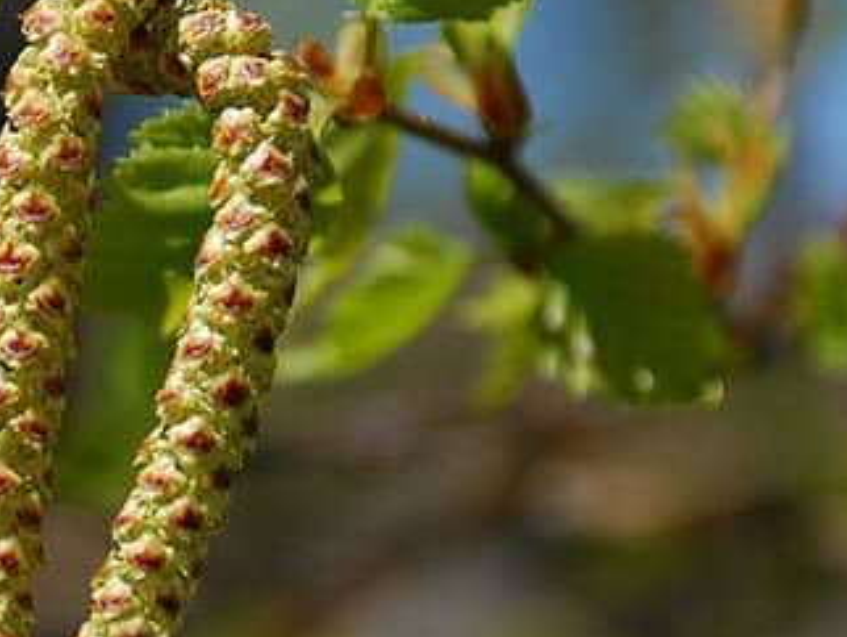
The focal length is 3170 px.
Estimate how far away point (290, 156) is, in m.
0.155
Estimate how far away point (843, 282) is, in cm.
22.2
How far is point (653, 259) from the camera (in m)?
0.200
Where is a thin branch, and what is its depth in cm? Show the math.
Location: (487, 156)
Opposite edges: (387, 109), (577, 225)
Apparent size = sqrt((577 - 387)**2 + (225 - 109)**2) = 223 px
Physical size ~ 1.4 cm
Depth = focal length * physical size / apparent size = 3170 * 1.4 / 223 = 19.9 cm
